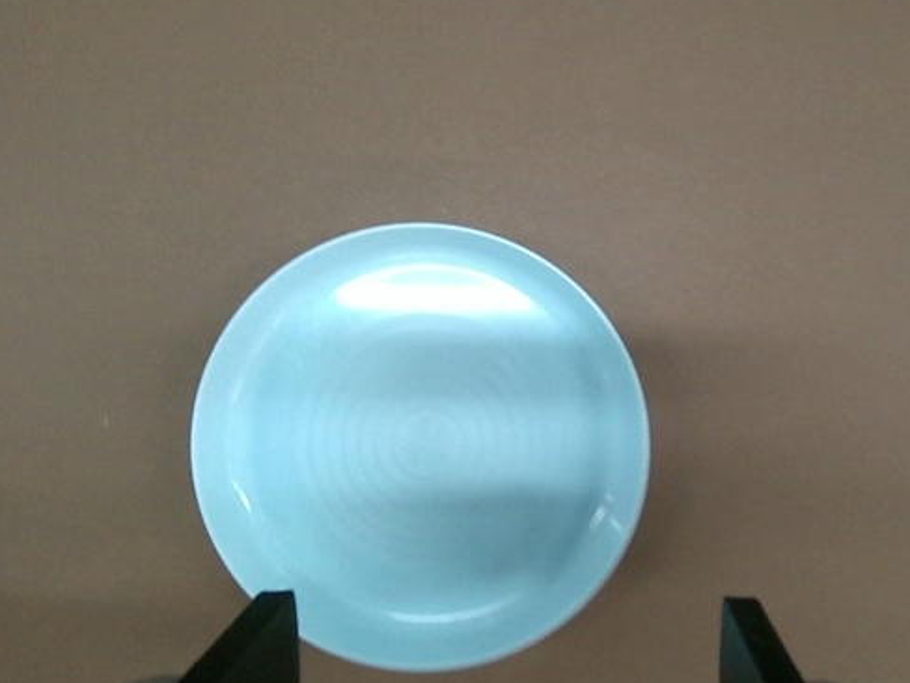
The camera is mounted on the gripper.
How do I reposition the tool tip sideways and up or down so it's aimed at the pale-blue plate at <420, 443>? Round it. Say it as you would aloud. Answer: left: five centimetres / up: zero centimetres
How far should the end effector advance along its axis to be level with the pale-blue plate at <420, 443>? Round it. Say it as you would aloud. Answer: fourteen centimetres
